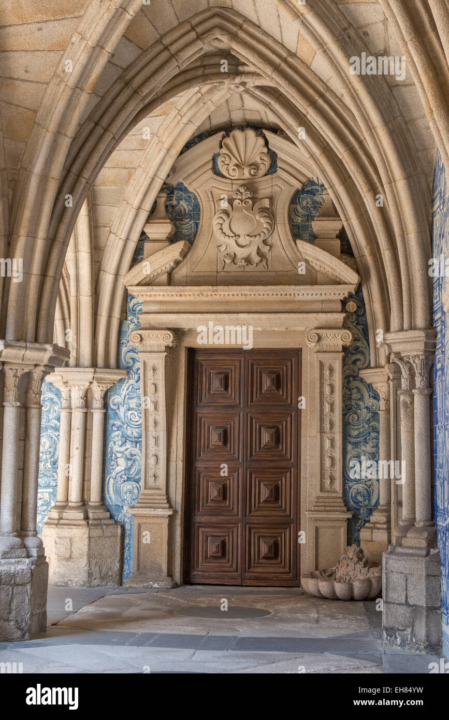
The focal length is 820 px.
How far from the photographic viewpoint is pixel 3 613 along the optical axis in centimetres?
460

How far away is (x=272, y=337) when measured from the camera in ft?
22.7

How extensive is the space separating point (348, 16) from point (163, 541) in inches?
166

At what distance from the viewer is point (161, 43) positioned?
208 inches

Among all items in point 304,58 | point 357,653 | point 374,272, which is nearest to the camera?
point 357,653

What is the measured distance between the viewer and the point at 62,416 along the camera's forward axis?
7.05 m

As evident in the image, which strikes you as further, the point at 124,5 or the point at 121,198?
the point at 121,198

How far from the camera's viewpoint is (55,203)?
5.06 meters

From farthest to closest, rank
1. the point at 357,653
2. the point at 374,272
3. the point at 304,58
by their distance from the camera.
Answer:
the point at 374,272, the point at 304,58, the point at 357,653

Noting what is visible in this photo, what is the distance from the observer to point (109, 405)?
715 cm

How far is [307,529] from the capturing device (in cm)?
664

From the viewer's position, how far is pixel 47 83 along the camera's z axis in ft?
15.9

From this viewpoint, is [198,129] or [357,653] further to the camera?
[198,129]

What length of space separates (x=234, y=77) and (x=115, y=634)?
397cm

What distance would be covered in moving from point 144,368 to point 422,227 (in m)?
2.87

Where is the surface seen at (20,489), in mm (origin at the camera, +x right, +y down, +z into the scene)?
(-1198, 761, 4848)

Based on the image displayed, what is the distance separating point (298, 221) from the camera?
23.1ft

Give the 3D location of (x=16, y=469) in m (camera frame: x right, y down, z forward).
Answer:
(-1.22, 0.64, 4.82)

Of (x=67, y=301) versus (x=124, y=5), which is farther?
(x=67, y=301)

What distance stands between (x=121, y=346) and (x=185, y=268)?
0.88 m

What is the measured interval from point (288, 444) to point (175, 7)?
11.6 ft

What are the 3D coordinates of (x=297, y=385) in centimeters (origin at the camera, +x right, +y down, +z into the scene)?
(62, 22, 700)

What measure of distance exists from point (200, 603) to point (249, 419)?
167 centimetres
